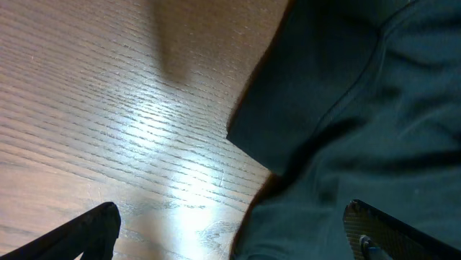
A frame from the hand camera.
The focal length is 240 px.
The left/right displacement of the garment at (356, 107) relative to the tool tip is 3.9 in to the right.
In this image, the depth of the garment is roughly 7.2 in.
